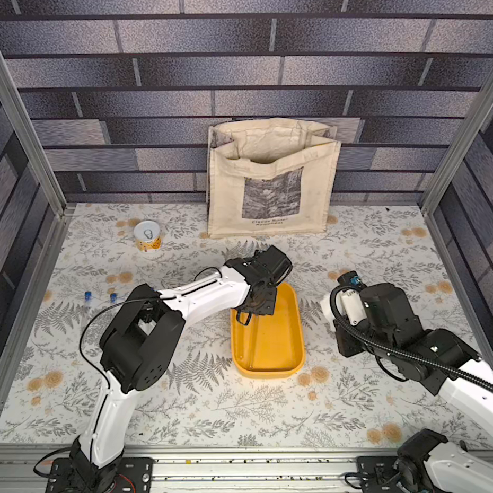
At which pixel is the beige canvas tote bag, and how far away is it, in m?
(271, 176), 0.950 m
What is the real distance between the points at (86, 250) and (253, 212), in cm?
49.7
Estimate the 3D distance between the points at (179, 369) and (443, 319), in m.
0.677
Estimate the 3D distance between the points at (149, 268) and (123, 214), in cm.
23.4
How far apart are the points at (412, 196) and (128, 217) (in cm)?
92.3
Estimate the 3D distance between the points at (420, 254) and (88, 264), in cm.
95.6
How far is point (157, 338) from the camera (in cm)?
52.6
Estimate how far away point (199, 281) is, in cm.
63.1
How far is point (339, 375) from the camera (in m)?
0.891
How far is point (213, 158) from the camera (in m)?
0.956
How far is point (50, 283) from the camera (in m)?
1.052
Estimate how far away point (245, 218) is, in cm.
109.0
